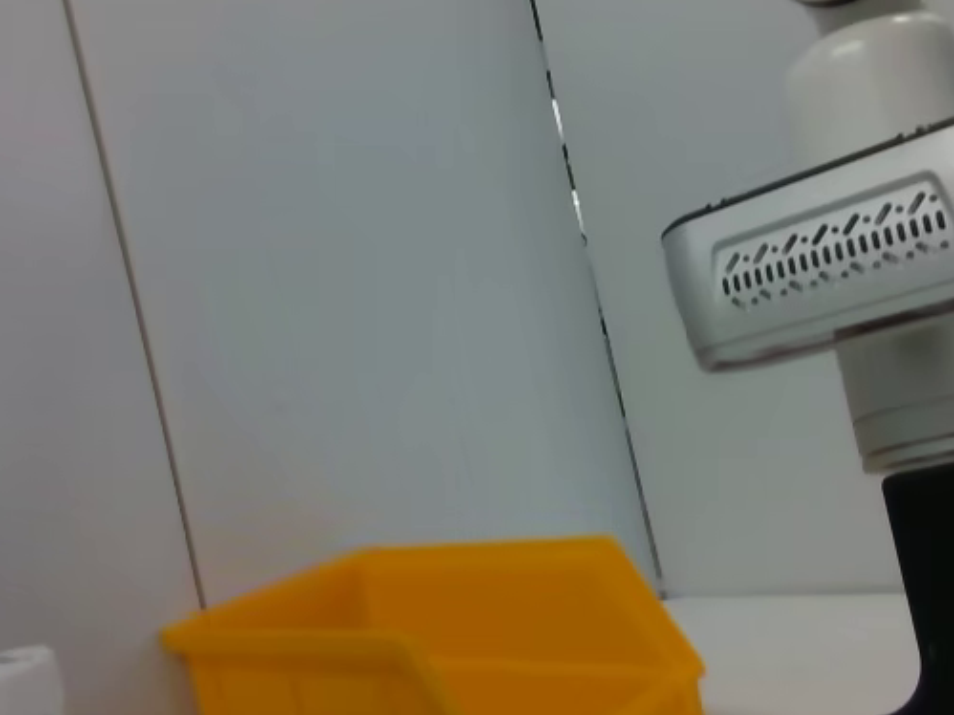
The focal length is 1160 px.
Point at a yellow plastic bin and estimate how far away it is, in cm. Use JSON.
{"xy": [469, 660], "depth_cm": 61.9}
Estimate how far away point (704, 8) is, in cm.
81.1
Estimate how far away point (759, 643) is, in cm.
73.6
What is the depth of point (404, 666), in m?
0.461
